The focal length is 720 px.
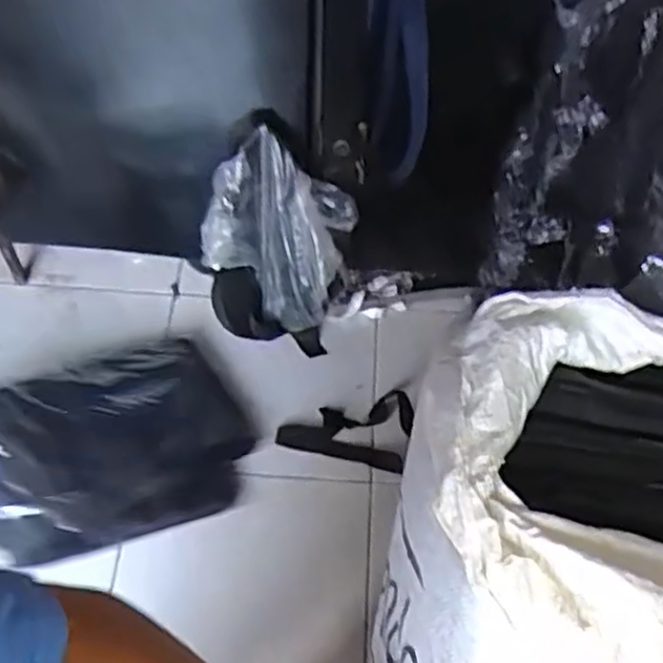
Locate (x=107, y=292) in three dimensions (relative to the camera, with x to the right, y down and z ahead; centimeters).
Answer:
(-44.1, -5.7, 150.8)

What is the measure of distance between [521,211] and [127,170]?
3.093 ft

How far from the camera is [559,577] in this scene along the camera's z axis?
1.448 feet

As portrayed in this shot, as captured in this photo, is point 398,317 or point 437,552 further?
point 398,317

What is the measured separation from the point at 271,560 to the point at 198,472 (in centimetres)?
19.7

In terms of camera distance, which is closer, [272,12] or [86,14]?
[272,12]

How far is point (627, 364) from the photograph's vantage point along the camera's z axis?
2.126 feet

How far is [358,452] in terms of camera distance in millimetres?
1268

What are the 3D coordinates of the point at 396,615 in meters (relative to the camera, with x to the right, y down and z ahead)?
(0.061, 0.266, 0.627)

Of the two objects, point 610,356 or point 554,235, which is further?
point 554,235

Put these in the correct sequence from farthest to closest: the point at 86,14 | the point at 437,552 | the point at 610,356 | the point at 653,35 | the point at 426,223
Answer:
the point at 426,223 → the point at 86,14 → the point at 653,35 → the point at 610,356 → the point at 437,552

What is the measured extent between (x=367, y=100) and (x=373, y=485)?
599mm

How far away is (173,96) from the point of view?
1525mm

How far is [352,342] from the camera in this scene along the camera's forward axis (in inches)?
56.65

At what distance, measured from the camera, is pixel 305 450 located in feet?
4.214

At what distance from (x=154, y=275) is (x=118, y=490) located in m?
0.482

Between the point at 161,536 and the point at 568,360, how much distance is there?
0.768 m

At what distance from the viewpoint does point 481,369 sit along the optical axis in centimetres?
54.6

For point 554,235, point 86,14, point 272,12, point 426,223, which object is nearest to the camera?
point 554,235

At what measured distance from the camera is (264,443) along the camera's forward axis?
1266 mm

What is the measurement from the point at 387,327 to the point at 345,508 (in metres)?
0.397

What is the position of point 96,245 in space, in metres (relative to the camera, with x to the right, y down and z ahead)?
(-0.435, -0.139, 1.437)

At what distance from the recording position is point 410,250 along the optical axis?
1459mm
